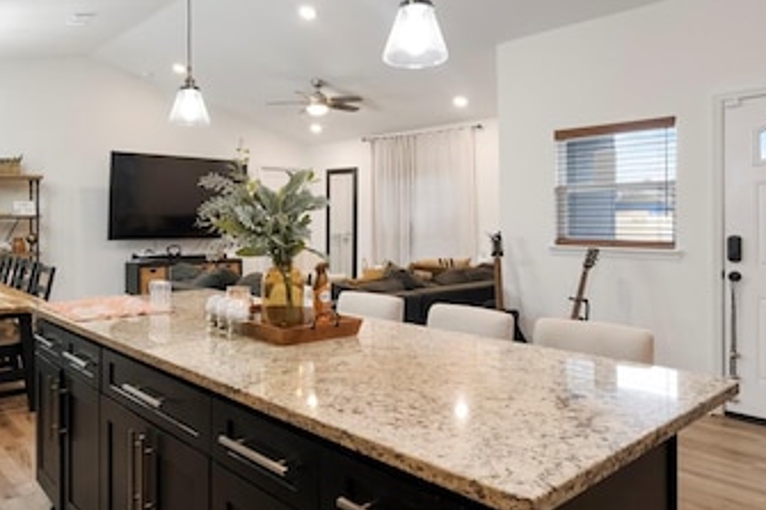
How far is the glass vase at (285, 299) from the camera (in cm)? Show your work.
Edges: (282, 267), (282, 327)
Actual span: about 19.1 cm
Span in the image = 327 - 267 = 60 px
Focal length: about 660 px
Depth = focal length * actual span / span in the image = 660 * 19.1 / 60 = 210.1 cm
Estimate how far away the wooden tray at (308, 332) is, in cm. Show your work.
Edges: (241, 333), (361, 324)
Actual span: about 39.1 cm
Span in the image = sqrt((361 - 241)^2 + (333 - 324)^2) = 120 px
Depth = focal length * actual span / span in the image = 660 * 39.1 / 120 = 215.1 cm
